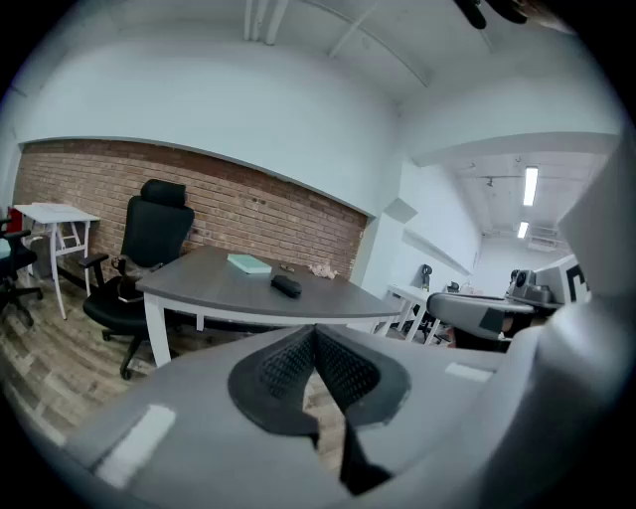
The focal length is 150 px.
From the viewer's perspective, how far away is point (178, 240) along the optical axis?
789 millimetres

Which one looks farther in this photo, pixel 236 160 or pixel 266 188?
pixel 266 188

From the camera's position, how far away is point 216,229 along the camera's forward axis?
39.78 inches

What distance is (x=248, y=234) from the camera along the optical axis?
1.119 m

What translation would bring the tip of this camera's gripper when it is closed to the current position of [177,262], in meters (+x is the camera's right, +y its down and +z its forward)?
(-0.622, -0.002, 0.427)

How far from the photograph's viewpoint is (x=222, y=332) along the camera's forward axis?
1.138 metres

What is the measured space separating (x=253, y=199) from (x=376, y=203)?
114.4cm

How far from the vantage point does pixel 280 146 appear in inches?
38.22

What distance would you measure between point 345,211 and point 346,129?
786 mm

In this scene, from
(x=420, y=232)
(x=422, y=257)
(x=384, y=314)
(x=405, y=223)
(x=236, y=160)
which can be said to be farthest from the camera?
(x=422, y=257)

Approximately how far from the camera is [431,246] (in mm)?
2117

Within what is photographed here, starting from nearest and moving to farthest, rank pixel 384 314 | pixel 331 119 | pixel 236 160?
pixel 384 314
pixel 236 160
pixel 331 119

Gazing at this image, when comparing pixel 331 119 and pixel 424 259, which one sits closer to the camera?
pixel 331 119

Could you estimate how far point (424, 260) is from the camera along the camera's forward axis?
2.262 m

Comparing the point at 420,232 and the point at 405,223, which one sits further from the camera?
the point at 420,232

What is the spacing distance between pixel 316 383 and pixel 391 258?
4.541ft

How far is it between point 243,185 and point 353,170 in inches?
37.31

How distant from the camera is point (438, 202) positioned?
1994 millimetres

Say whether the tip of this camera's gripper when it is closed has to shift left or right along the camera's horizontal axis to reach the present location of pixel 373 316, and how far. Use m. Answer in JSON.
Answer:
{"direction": "right", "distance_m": 0.285}

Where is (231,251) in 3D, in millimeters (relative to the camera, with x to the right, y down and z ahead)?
(-629, -3, 1053)

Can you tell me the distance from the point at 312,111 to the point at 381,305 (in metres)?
1.576

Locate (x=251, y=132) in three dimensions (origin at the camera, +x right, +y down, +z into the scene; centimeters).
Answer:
(-44.7, -85.5, 86.7)

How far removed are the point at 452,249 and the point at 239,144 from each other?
3.838 metres

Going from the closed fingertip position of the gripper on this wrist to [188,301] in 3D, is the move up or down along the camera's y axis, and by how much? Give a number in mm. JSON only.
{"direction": "down", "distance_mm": 97}

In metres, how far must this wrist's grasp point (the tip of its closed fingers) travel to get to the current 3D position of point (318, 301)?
0.567

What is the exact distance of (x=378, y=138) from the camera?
1310 millimetres

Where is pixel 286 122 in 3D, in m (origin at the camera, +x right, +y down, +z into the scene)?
(-0.213, -1.003, 0.947)
